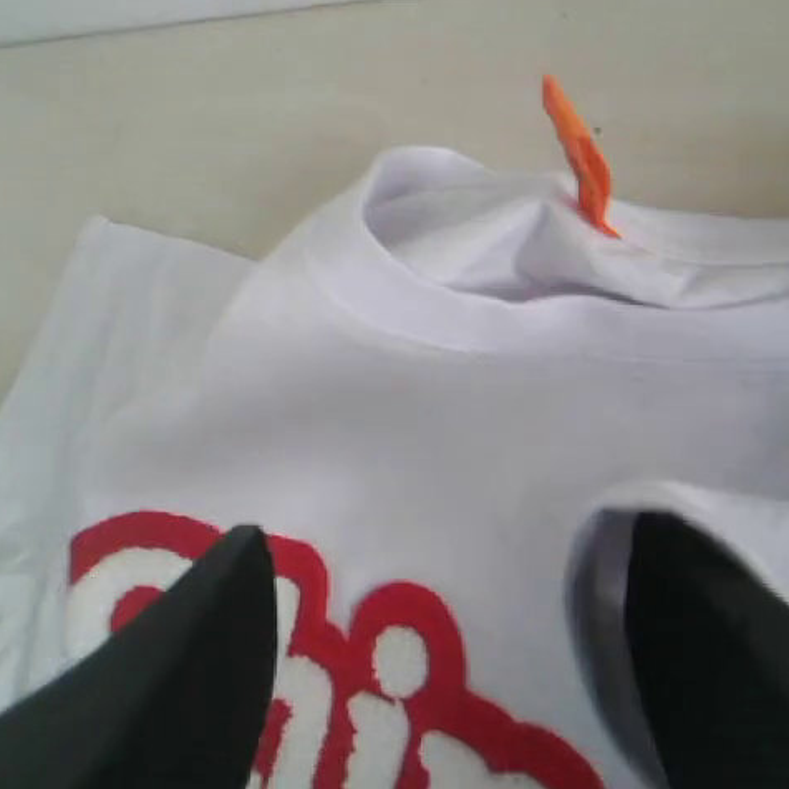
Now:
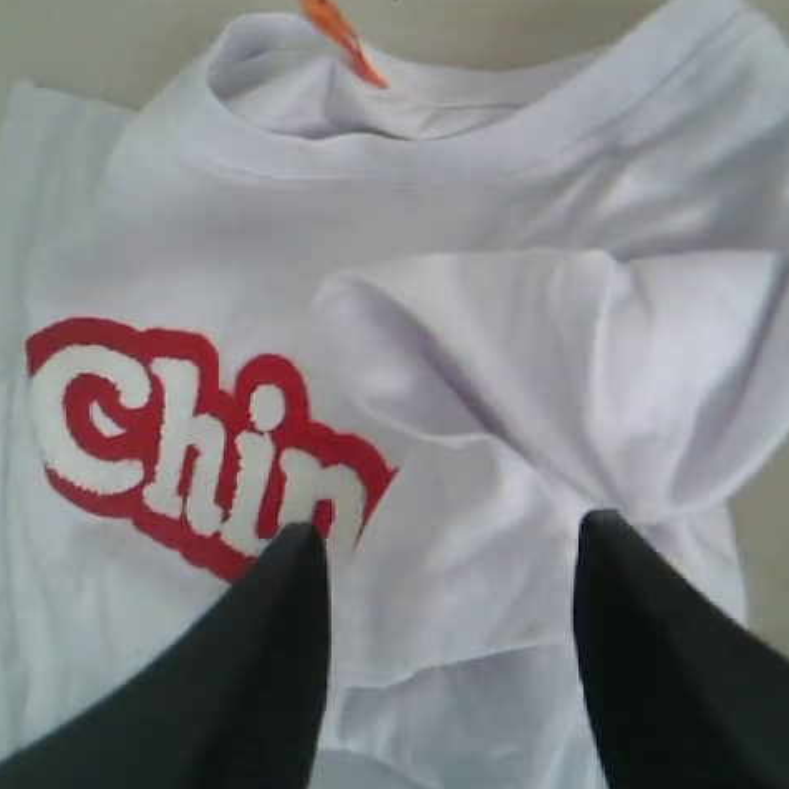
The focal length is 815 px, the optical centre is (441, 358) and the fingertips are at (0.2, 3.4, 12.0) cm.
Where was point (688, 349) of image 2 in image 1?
out of view
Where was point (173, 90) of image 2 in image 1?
[310, 232]
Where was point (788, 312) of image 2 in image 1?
out of view
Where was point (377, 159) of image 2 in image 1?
[607, 332]
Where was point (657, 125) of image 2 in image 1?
out of view
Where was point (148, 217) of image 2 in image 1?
[259, 390]
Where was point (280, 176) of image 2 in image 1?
[459, 347]
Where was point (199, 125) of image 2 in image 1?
[352, 275]
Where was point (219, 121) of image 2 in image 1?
[381, 272]
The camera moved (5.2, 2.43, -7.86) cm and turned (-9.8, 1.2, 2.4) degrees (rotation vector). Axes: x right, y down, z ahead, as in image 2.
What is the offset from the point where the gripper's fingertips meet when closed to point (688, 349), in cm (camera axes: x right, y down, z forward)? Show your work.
Same point in image 1: out of view, so can't triangulate
Depth by eye ≈ 17.6 cm
Right of the camera = (x - centre x) · depth / focal length = (688 - 441) · 17.6 / 815 = 5.3 cm
Down from the camera = (y - centre y) · depth / focal length = (349 - 358) · 17.6 / 815 = -0.2 cm
From the fingertips = (right, down, depth) - fingertips = (5.3, -0.2, 17.6) - (0.2, 3.4, 12.0) = (5.1, -3.6, 5.6) cm
If I closed now, would that point be between the fingertips? no
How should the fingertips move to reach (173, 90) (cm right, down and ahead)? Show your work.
Same point in image 1: (310, 232)
Lens distortion: small
Without the rotation = (310, 232) rotated by (9.8, -1.2, -2.4) degrees = (278, 90)
Parallax in x = 278 - 173 = 105 px
Pixels from centre = 278 - 441 = -163 px
Depth = (focal length · move right - pixels from centre · move ahead) / parallax = (815 · 5.2 - (-163) · (-7.86)) / 105 = (4238 - 1281.18) / 105 = 2956.82 / 105 = 28.2 cm
Right of the camera = (x - centre x) · depth / focal length = (173 - 441) · 28.2 / 815 = -9.3 cm
Down from the camera = (y - centre y) · depth / focal length = (90 - 358) · 28.2 / 815 = -9.3 cm
From the fingertips = (right, down, depth) - fingertips = (-9.3, -9.3, 28.2) - (0.2, 3.4, 12.0) = (-9.5, -12.7, 16.2) cm
If I closed now, would that point be between the fingertips? no
